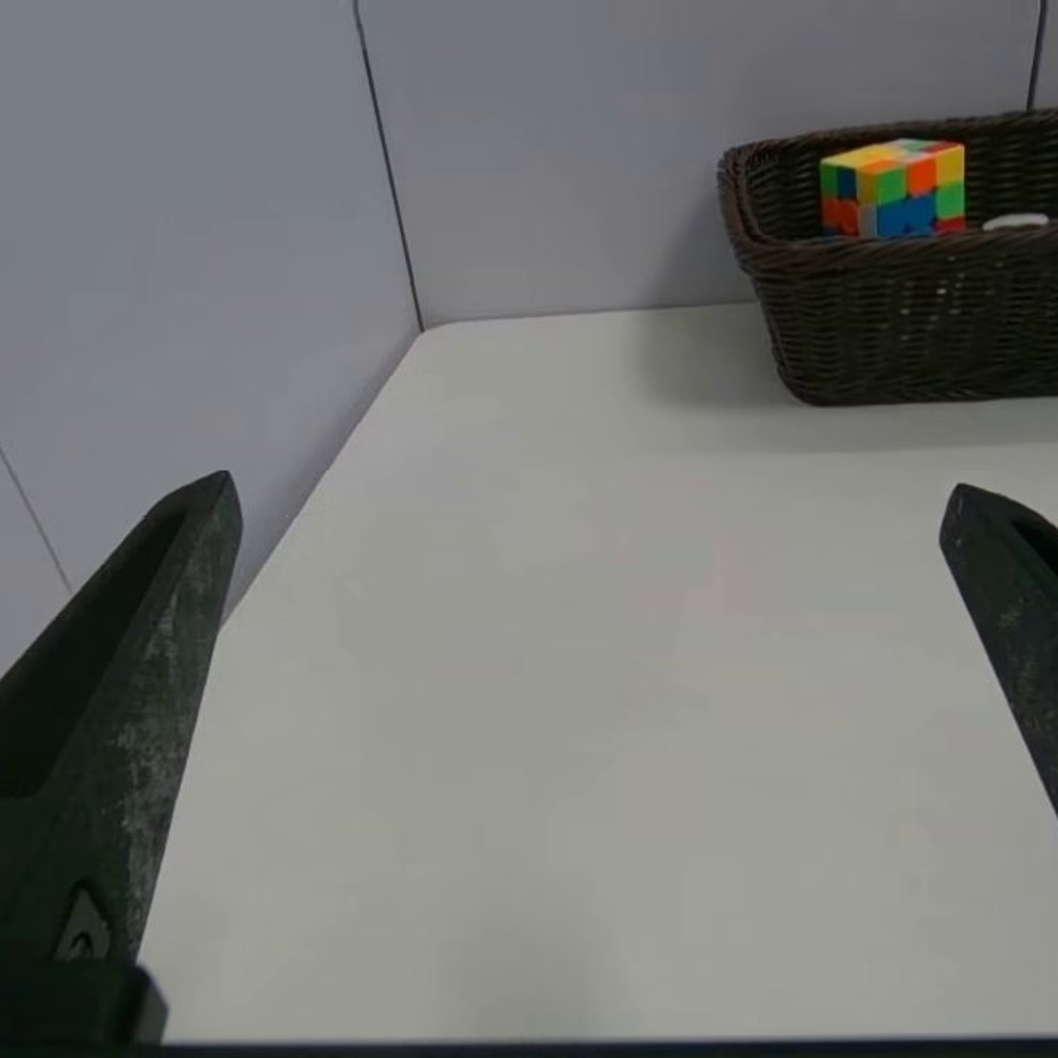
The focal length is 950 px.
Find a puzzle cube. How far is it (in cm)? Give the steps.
Pixel: (892, 185)
Endpoints: (820, 188), (964, 188)
Apparent size = 964 - 820 = 144 px
Real size ≈ 7.5 cm
Depth = focal length × real size / apparent size = 950 × 7.5 / 144 = 49.5 cm
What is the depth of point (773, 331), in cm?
49.5
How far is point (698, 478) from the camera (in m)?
0.468
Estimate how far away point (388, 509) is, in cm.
49.0
